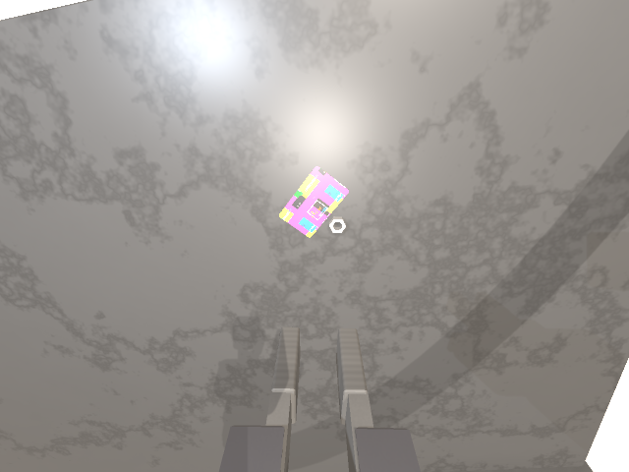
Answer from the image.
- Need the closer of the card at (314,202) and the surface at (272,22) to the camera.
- Should be the surface at (272,22).
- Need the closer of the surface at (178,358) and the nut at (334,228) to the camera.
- Should be the nut at (334,228).
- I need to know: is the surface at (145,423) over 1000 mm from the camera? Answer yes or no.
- no
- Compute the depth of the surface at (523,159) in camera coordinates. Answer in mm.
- About 342 mm from the camera.
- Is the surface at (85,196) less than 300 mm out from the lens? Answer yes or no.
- no
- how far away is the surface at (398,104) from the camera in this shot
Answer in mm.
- Roughly 322 mm.
